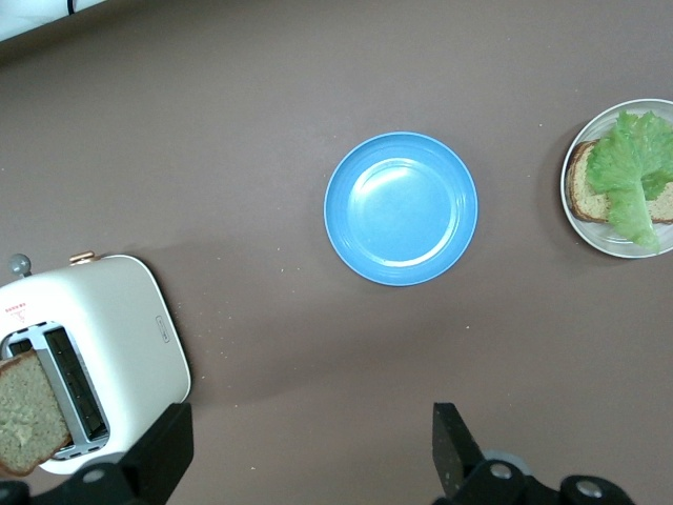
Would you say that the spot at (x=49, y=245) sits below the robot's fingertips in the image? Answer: No.
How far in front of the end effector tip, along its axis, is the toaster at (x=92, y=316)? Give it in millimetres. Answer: 266mm or so.
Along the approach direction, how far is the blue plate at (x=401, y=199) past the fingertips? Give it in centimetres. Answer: Around 39.1cm to go.
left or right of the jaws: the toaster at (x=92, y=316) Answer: My answer: left.
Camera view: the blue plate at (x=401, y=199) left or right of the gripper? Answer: Right.
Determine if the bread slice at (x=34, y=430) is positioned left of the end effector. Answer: yes
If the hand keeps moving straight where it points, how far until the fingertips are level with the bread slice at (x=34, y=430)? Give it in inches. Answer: Around 9.1in to go.
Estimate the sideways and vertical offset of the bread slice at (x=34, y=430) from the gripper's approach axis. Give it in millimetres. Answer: The gripper should go 297mm to the left and 133mm down.
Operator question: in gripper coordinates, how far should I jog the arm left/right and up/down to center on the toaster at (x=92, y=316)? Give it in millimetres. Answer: Aligning the claw with the toaster at (x=92, y=316) in gripper coordinates takes 255mm to the left and 24mm down.
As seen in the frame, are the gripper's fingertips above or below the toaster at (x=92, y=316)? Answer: In the frame, the gripper's fingertips are below the toaster at (x=92, y=316).
